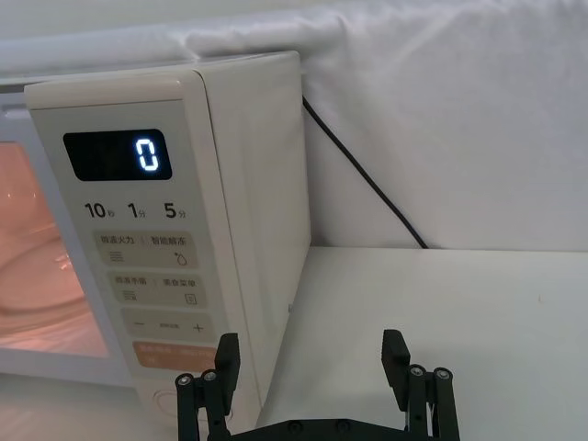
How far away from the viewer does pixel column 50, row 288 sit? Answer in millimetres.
387 millimetres
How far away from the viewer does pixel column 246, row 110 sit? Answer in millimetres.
223 millimetres
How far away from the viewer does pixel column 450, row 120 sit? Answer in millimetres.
413 millimetres
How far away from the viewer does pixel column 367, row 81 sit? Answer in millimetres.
409 millimetres
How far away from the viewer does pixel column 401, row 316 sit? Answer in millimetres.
381 millimetres
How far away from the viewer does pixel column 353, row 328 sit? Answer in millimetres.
371 millimetres
